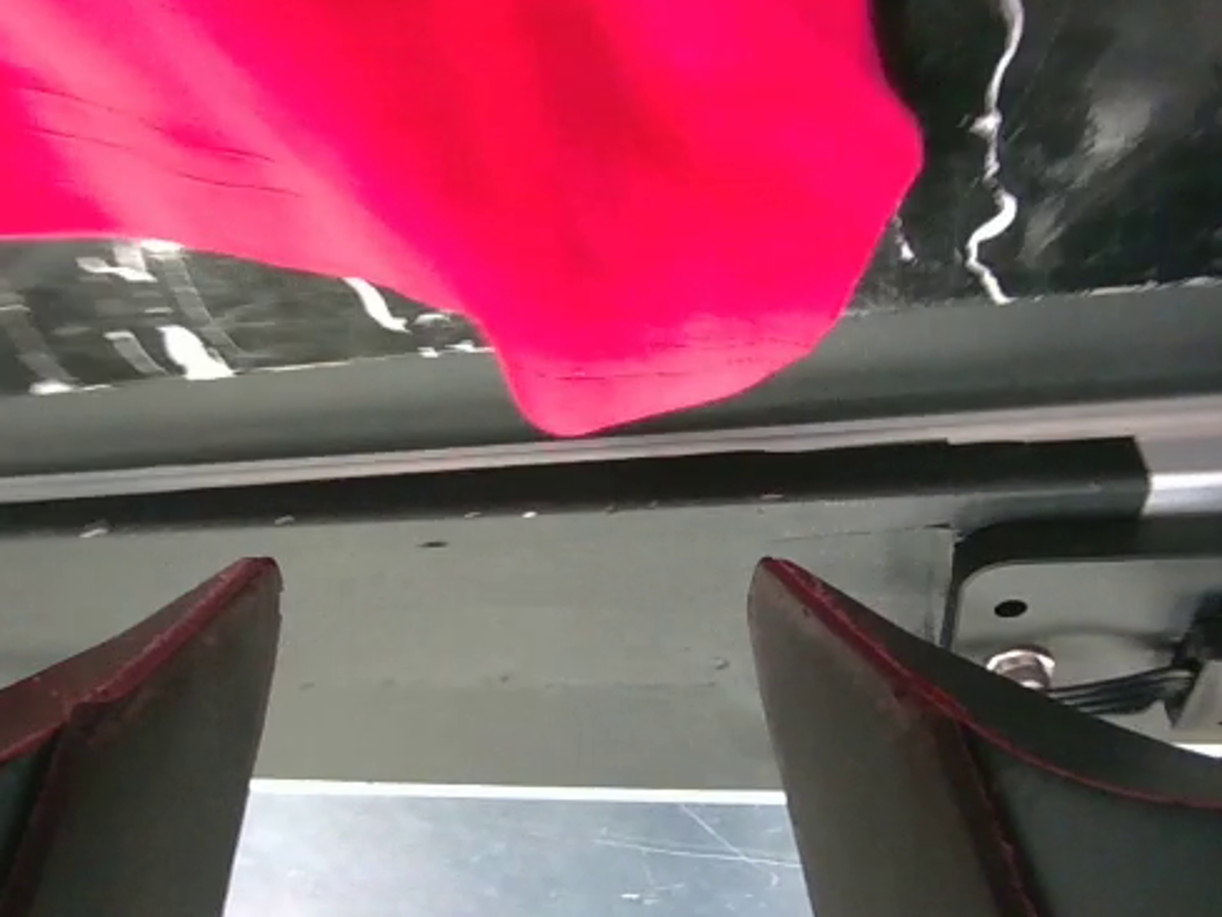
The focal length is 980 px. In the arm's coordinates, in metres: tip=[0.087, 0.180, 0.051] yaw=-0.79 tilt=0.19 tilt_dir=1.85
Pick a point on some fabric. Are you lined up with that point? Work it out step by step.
Fabric: at (561, 96)
Spot straight below the gripper: (555, 392)
Offset right in the image ≈ 0.001 m
Offset up in the image ≈ 0.059 m
Image right, in the arm's axes = (cos(yaw), sin(yaw)) = (cos(-0.79), sin(-0.79)) = (0.704, -0.710)
Image up, in the arm's axes = (-sin(yaw), cos(yaw)) = (0.710, 0.704)
Move = offset right × image right + offset up × image up = 0.001 × (0.704, -0.710) + 0.059 × (0.710, 0.704) = (0.043, 0.041) m
Goal = tip + move = (0.087, 0.180) + (0.043, 0.041) = (0.130, 0.221) m
Length of the move = √(0.043² + 0.041²) = 0.059 m
Lined up (within 0.02 m)? 0.059 ≥ 0.02, so no
